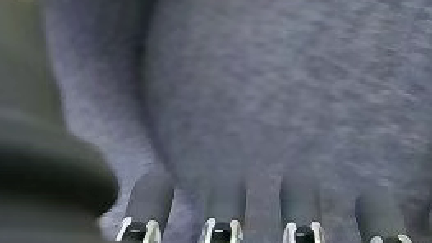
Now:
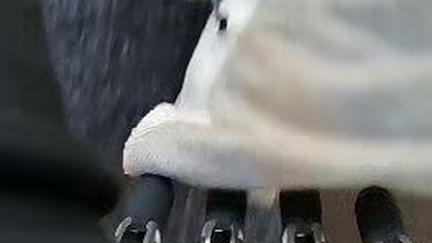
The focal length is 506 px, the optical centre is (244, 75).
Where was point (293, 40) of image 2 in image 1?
out of view
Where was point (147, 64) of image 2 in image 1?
[422, 180]
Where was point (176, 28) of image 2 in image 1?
out of view
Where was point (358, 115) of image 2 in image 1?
out of view
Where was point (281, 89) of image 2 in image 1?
out of view
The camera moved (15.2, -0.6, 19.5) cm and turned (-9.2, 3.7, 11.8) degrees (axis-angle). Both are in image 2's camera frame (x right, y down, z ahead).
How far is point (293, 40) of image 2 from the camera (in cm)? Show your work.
In image 1: out of view, so can't triangulate
Depth by eye ≈ 14.3 cm
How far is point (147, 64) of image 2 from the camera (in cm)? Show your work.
In image 1: (422, 180)
Lens distortion: small
With the camera's turn undone = (422, 180) rotated by (9.2, -3.7, -11.8) degrees = (393, 63)
Shift in x = 393 - 147 = 246 px
Pixels from centre = 393 - 244 = 149 px
Depth = (focal length × move right - pixels from centre × move ahead) / shift = (506 × 15.2 - 149 × 19.5) / 246 = (7691.2 - 2905.5) / 246 = 4785.7 / 246 = 19.5 cm
